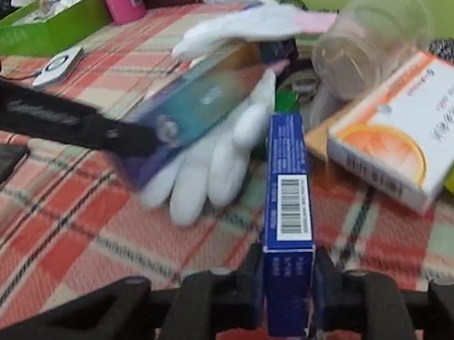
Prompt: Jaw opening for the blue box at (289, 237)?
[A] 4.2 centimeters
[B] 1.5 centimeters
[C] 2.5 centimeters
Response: B

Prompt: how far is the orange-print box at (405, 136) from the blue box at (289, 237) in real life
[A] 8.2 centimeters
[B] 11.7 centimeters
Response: B

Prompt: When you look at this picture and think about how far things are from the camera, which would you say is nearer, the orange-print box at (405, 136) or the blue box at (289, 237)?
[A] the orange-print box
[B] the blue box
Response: B

